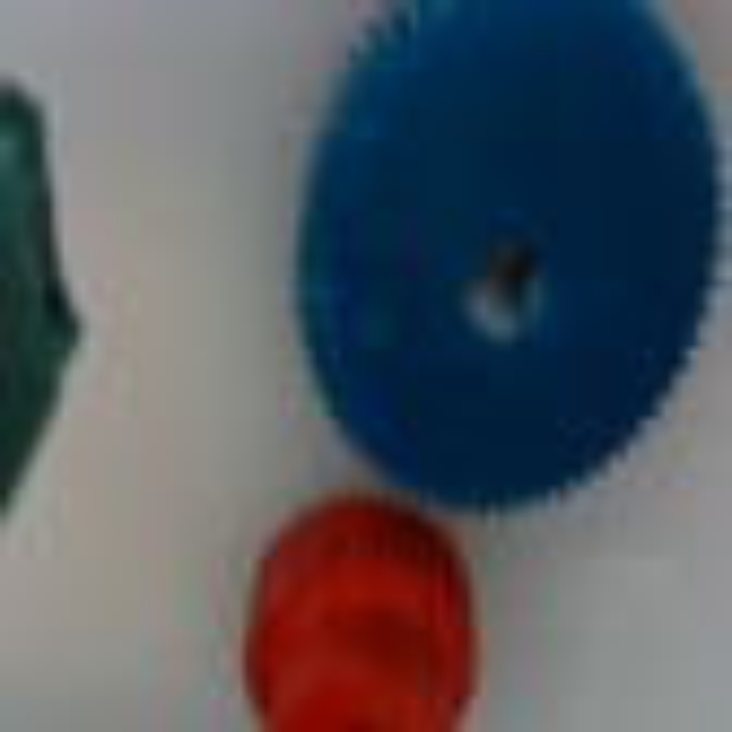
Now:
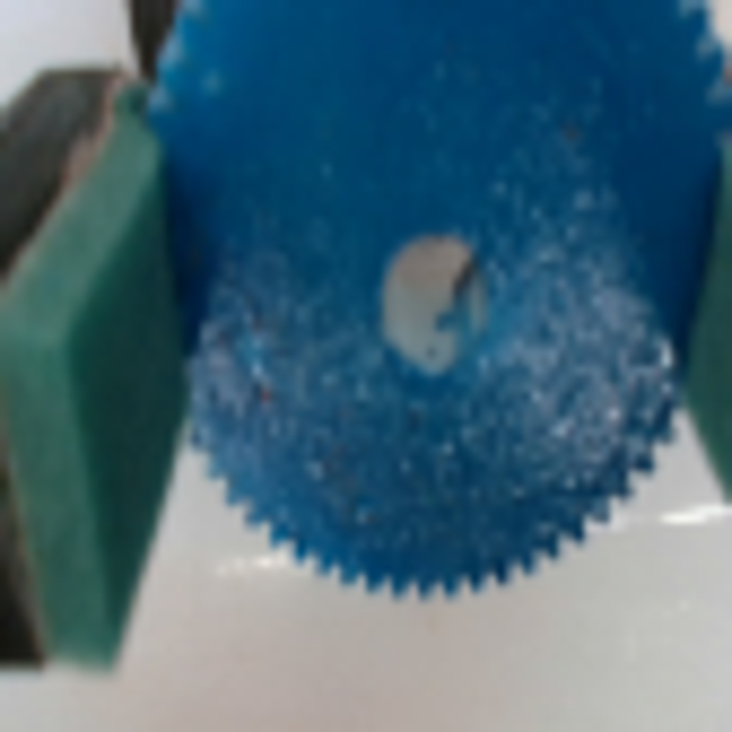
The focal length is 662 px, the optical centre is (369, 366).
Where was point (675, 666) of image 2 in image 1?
out of view
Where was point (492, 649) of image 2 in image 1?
out of view
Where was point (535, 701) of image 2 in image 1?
out of view
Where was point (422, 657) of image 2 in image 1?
out of view
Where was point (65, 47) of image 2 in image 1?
out of view
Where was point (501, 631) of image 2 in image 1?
out of view
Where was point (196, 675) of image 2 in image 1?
out of view
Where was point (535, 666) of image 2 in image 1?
out of view
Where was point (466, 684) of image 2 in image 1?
out of view
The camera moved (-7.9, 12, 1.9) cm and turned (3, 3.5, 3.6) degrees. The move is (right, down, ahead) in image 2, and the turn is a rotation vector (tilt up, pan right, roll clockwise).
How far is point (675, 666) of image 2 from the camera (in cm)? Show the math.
Match in image 1: out of view, so can't triangulate
Depth ~ 38.9 cm
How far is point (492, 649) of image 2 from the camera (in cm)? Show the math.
Match in image 1: out of view, so can't triangulate
Depth ~ 37.8 cm
